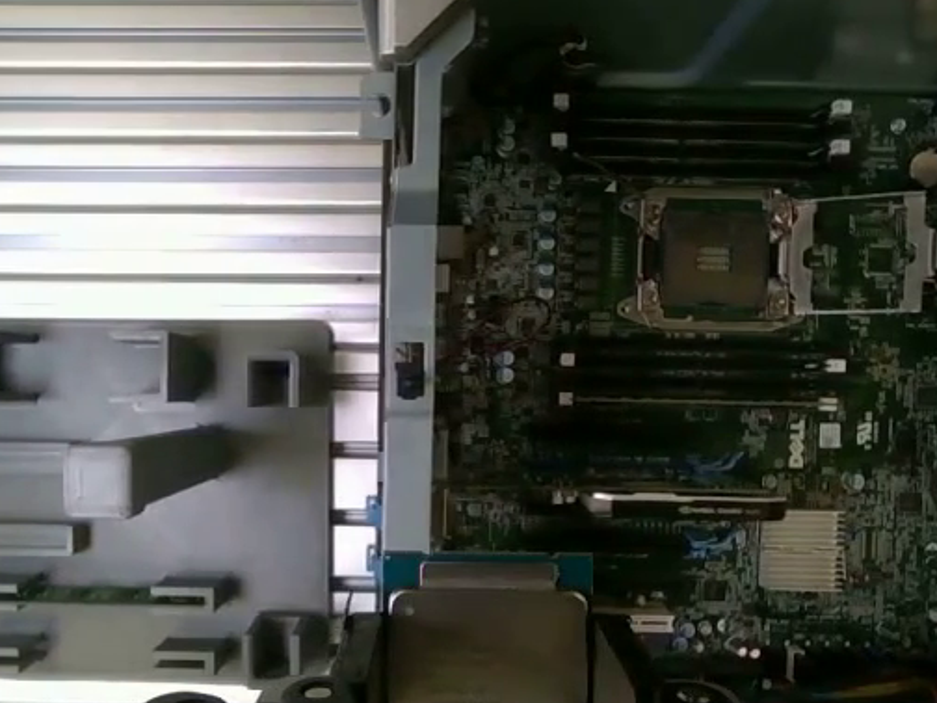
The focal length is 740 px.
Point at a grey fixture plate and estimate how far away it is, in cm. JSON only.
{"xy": [140, 501], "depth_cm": 29.6}
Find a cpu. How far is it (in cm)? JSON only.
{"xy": [488, 685], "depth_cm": 15.8}
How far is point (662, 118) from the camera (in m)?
0.40
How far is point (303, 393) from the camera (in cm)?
39.8
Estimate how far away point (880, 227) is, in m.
0.40
